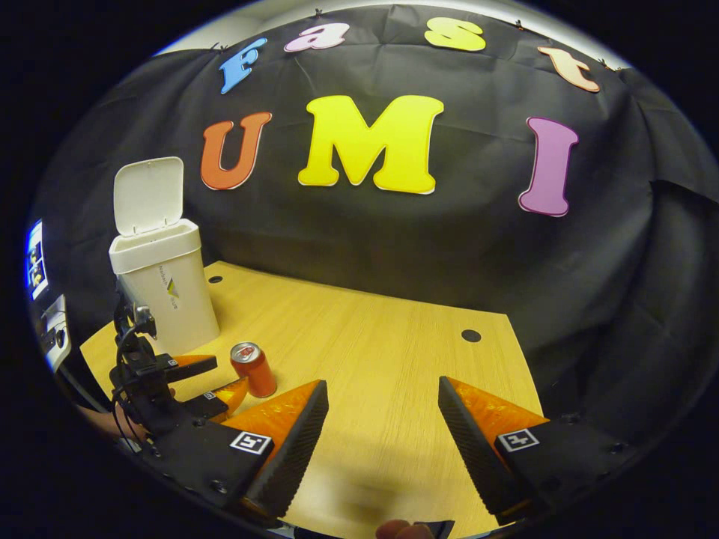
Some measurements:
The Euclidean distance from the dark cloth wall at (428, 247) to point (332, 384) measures 419 mm.
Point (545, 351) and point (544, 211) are 568 mm apart.
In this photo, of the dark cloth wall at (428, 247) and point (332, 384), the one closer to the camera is point (332, 384).
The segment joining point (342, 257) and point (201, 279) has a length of 377 mm.
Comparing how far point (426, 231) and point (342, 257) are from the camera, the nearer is point (426, 231).
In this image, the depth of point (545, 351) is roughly 617 mm.
